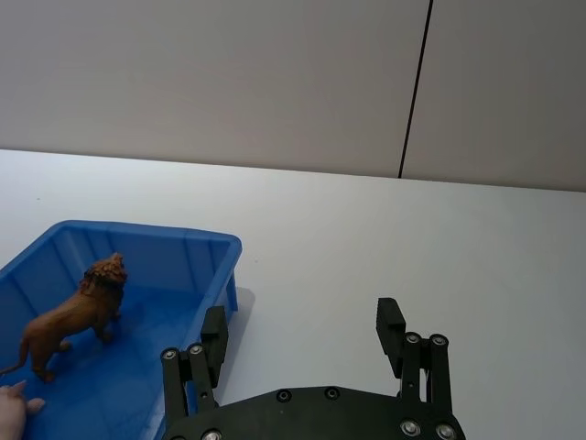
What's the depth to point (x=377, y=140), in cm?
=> Approximately 52.5 cm
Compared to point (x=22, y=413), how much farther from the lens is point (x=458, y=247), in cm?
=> Approximately 17.5 cm
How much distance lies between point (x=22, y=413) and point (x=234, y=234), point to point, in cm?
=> Approximately 25.2 cm
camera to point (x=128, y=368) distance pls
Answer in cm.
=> Approximately 28.6 cm
